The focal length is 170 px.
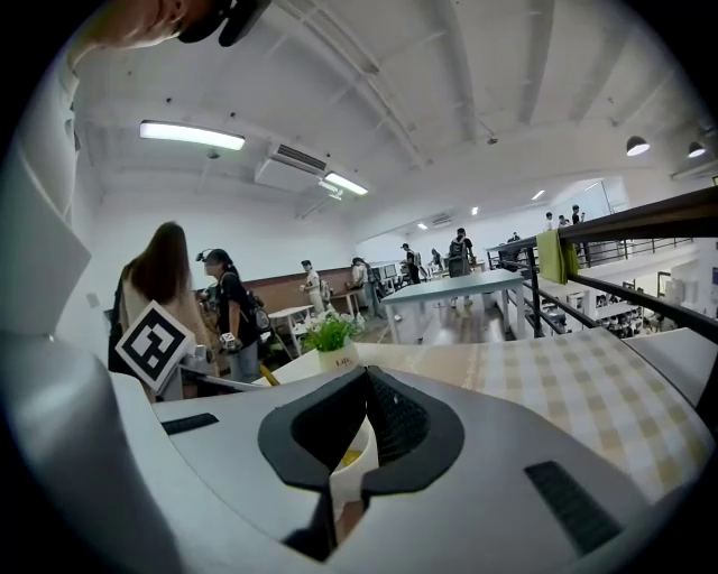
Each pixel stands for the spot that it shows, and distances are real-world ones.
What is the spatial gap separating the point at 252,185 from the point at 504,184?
527.5cm

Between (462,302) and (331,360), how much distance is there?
3563mm

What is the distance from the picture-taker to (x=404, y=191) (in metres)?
4.065

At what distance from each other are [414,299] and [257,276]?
2811 mm

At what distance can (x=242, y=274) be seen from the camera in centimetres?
259.9

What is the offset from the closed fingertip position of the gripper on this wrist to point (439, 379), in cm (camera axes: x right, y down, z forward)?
(16.8, 15.1, 22.2)

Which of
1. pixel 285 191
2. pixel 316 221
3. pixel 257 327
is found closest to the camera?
pixel 257 327

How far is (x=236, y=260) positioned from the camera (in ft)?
8.277

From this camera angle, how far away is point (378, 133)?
2456 millimetres

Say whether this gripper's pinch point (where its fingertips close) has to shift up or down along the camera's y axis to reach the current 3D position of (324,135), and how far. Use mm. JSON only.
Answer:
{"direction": "up", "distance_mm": 2562}

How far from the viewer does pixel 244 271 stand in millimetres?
2628

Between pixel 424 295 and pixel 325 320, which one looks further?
pixel 424 295

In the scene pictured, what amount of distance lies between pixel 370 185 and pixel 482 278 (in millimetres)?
3780

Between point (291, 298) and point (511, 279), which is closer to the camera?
point (511, 279)

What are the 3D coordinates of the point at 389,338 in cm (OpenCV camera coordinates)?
(37.3, 79.6, 254.3)

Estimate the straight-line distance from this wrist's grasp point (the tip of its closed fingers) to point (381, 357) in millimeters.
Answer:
435

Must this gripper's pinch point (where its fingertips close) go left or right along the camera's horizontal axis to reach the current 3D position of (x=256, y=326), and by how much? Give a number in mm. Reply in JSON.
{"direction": "left", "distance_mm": 866}

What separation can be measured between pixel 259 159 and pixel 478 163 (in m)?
4.511

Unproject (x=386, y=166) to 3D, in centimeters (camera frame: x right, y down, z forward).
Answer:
(48.3, -280.5, 346.1)

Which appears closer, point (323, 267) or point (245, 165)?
point (245, 165)

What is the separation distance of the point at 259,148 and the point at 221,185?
0.994m

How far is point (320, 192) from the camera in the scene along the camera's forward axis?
11.786 feet

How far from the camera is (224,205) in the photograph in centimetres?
237.1

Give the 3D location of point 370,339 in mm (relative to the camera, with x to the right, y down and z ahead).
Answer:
(84, 867, 2719)

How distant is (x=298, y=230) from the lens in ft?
12.183

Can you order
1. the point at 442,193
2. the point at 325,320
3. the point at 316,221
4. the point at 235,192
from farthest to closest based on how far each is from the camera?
the point at 316,221 > the point at 442,193 > the point at 235,192 > the point at 325,320

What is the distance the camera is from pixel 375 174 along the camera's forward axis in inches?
144.91
